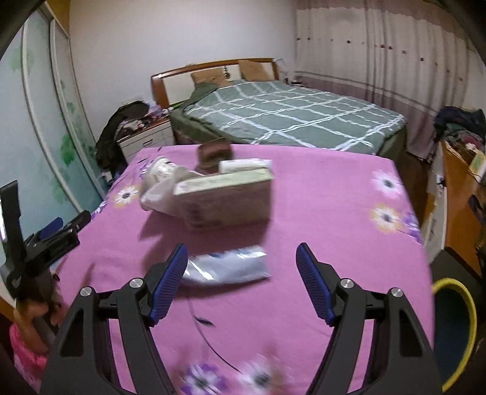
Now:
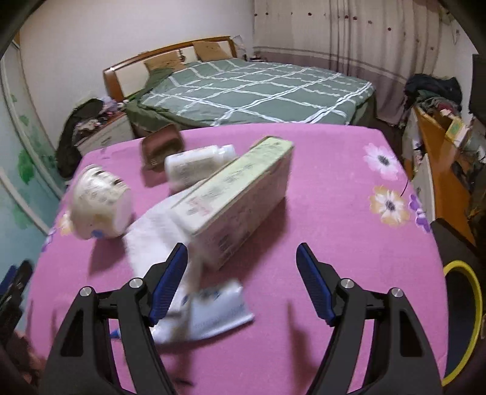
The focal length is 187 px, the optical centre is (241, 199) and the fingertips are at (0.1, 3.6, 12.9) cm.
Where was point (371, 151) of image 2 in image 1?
[378, 175]
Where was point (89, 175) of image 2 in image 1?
[161, 162]
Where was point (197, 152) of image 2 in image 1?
[244, 161]
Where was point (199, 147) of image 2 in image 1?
[245, 158]
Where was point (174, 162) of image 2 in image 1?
[227, 166]
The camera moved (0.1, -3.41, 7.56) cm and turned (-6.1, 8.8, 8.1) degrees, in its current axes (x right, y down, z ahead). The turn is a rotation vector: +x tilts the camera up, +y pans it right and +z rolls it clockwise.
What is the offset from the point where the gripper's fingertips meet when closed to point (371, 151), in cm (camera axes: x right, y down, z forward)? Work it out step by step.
In image 1: (378, 175)
Lens distortion: too large to triangulate
Depth by eye ≈ 23.6 cm
Right of the camera ≈ 20.5 cm
Down from the camera ≈ -7.6 cm
From the fingertips = (right, down, depth) − fingertips = (20.5, -7.6, 23.6) − (0.1, 3.6, 12.9) = (20.4, -11.2, 10.7) cm
Would closing now pinch that exact spot? no
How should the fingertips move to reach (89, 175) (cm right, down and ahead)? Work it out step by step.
In image 1: (161, 162)
Lens distortion: too large to triangulate
Depth by eye ≈ 15.0 cm
Right of the camera ≈ -16.3 cm
Down from the camera ≈ -2.5 cm
From the fingertips = (right, down, depth) − fingertips = (-16.3, -2.5, 15.0) − (0.1, 3.6, 12.9) = (-16.4, -6.1, 2.1) cm
Would closing now pinch that exact spot? no
